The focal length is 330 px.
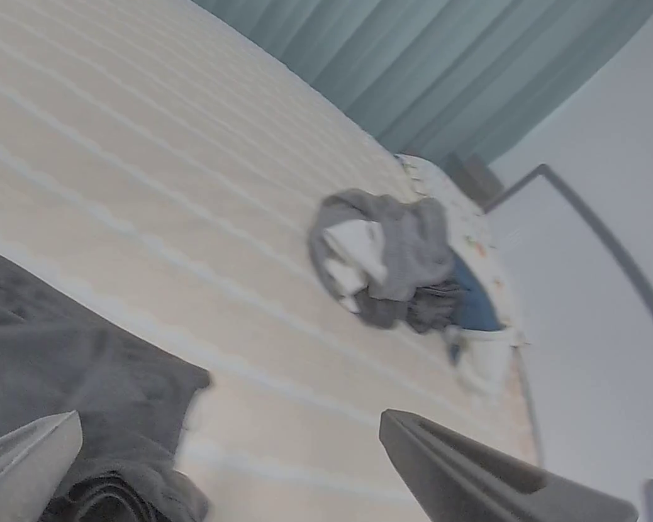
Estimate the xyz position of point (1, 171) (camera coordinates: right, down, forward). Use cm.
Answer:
(-26.2, -7.8, 17.7)

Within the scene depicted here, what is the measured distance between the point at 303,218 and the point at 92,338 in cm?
36.0

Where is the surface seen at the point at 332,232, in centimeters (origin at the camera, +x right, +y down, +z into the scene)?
(0.8, -3.6, 42.2)

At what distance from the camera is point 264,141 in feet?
1.809

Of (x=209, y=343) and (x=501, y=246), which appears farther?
(x=501, y=246)

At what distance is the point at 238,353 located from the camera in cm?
27.3

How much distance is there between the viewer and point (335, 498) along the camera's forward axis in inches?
10.52

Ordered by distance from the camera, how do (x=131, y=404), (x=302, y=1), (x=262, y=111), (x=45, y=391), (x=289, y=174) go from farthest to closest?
(x=302, y=1) > (x=262, y=111) > (x=289, y=174) > (x=131, y=404) > (x=45, y=391)

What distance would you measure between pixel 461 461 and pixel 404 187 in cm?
107.3

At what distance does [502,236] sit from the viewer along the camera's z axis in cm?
126.7

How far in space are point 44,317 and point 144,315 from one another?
8.1cm

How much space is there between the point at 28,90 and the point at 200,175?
0.230 m

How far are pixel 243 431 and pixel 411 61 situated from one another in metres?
1.572

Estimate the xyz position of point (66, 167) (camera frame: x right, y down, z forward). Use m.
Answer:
(-0.233, -0.090, 0.230)

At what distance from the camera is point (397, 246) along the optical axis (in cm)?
41.7

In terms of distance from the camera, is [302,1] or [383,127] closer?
[302,1]

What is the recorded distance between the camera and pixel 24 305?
0.143 metres

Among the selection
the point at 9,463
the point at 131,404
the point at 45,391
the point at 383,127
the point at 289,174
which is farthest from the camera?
the point at 383,127

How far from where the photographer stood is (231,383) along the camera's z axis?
25.2cm

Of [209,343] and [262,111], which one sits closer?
[209,343]

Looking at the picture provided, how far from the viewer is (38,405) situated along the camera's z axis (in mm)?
122

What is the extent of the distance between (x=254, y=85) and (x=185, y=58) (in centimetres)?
19.8

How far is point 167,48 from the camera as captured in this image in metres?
0.526
